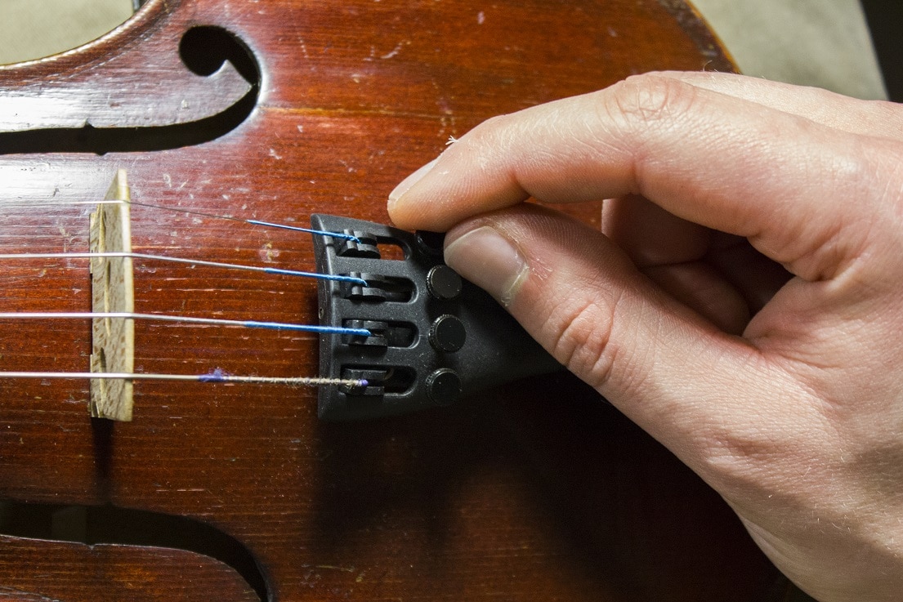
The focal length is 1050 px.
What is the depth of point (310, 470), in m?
0.197
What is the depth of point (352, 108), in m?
0.213
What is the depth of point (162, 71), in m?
0.206
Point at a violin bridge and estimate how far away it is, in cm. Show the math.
Pixel: (111, 301)
Endpoints: (111, 419), (120, 170)
Size in the image = sqrt((120 - 111)^2 + (419 - 170)^2) = 249 px
Real size: about 4.3 cm
Distance from the camera = focal length * real size / size in the image = 1050 * 4.3 / 249 = 18.1 cm
